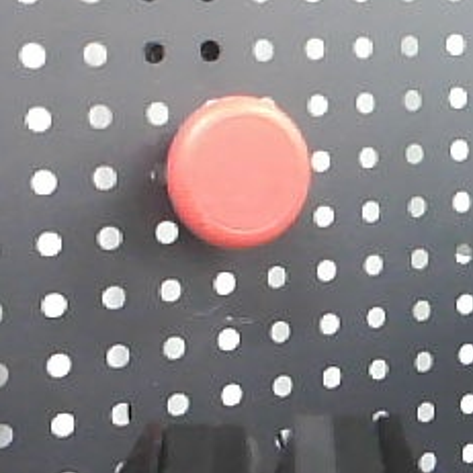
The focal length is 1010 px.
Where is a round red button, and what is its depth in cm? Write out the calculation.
Location: (238, 154)
Edge pixels: (238, 97), (238, 246)
Span in the image = 246 - 97 = 149 px
Physical span ≈ 3.8 cm
Distance = focal length * physical span / span in the image = 1010 * 3.8 / 149 = 25.8 cm
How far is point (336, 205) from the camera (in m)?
0.290
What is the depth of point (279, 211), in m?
0.263
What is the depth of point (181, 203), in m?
0.253
